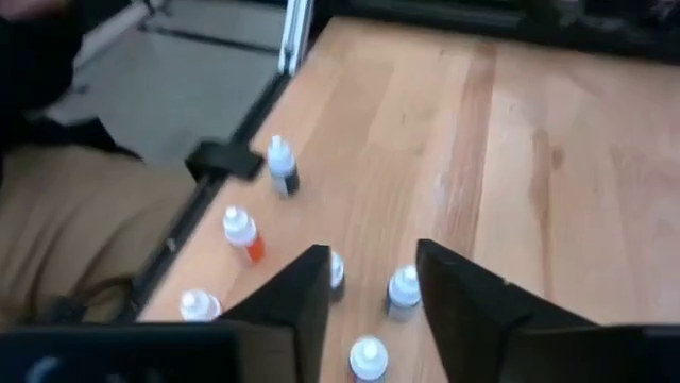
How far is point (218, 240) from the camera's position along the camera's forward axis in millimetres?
232

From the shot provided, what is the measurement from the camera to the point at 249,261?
8.55 inches

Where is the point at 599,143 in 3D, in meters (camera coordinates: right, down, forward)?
(0.209, -0.041, 0.276)

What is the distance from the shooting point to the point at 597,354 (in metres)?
0.041

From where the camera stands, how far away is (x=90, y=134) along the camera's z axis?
27.35 inches

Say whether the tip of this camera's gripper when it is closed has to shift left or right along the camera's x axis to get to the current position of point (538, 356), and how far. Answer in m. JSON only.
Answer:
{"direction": "right", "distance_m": 0.019}

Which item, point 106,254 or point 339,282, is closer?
point 339,282

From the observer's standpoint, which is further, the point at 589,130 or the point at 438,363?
the point at 589,130

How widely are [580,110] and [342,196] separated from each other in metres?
0.227

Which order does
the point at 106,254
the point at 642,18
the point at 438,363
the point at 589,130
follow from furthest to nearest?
the point at 106,254, the point at 642,18, the point at 589,130, the point at 438,363

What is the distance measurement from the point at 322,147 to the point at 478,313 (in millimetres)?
225

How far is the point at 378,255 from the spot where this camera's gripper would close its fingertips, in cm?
11.7

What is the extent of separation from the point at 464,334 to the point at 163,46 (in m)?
2.241

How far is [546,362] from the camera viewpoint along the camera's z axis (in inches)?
1.96

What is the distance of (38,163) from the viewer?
54.7 cm

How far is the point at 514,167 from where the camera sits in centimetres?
26.4

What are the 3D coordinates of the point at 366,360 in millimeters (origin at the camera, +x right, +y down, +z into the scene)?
(11, 73, 151)

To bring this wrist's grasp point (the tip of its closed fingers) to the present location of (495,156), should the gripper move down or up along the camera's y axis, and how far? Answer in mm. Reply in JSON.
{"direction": "up", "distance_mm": 47}

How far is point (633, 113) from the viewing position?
29.5 cm

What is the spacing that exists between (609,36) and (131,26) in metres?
2.433

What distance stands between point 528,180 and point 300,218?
17.2 centimetres

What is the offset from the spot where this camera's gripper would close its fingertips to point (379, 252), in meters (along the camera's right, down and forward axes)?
(0.014, 0.020, 0.116)

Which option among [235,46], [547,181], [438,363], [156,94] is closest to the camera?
[438,363]

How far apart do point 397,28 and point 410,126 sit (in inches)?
6.09

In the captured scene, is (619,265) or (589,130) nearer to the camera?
(619,265)

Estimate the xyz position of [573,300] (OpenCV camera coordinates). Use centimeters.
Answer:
(13.8, 6.4, 20.4)

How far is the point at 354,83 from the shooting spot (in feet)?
1.071
